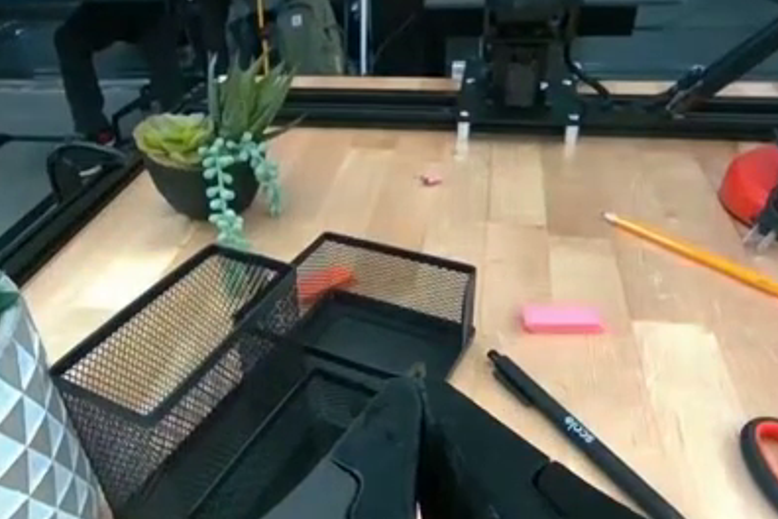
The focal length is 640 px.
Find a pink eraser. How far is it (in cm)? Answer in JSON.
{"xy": [549, 319], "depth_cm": 39.8}
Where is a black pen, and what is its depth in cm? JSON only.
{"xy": [513, 378], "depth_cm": 35.6}
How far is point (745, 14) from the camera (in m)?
3.20
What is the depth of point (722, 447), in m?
0.32
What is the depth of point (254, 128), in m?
0.51
